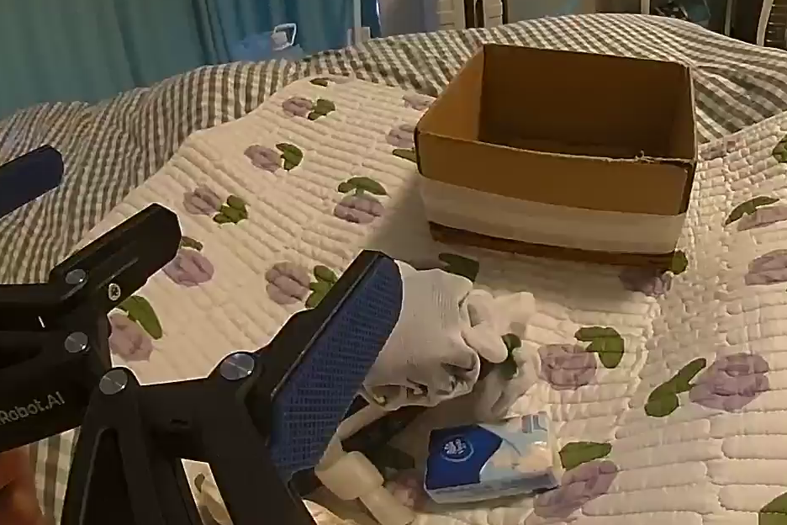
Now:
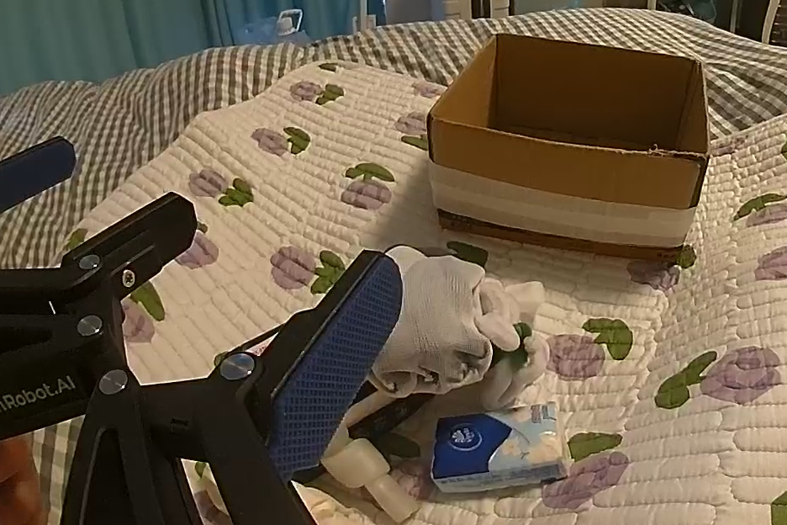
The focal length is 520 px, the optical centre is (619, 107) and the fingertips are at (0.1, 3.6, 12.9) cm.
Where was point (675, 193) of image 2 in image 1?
[664, 200]
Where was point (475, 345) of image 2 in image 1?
[463, 357]
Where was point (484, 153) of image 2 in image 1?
[473, 165]
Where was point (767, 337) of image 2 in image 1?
[756, 343]
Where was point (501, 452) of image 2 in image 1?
[492, 463]
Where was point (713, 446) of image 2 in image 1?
[701, 454]
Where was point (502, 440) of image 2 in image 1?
[494, 451]
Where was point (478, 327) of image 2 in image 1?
[466, 340]
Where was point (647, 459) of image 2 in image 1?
[636, 468]
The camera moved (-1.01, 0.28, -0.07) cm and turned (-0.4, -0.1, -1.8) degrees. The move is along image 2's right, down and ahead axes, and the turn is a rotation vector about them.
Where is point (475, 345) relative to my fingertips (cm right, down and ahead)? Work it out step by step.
Same point in image 1: (463, 357)
Lens distortion: too large to triangulate
Depth ≈ 23.2 cm
Right of the camera ≈ -7.1 cm
Down from the camera ≈ 11.8 cm
Offset = (right, down, depth) - fingertips = (-7.1, 11.8, 23.2) - (0.1, 3.6, 12.9) = (-7.2, 8.2, 10.3) cm
Would closing now pinch that exact spot? no
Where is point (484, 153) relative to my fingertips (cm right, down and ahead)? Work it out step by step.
Same point in image 1: (473, 165)
Lens distortion: too large to triangulate
Depth ≈ 37.7 cm
Right of the camera ≈ -10.0 cm
Down from the camera ≈ 3.4 cm
Offset = (right, down, depth) - fingertips = (-10.0, 3.4, 37.7) - (0.1, 3.6, 12.9) = (-10.1, -0.2, 24.8) cm
Would closing now pinch that exact spot? no
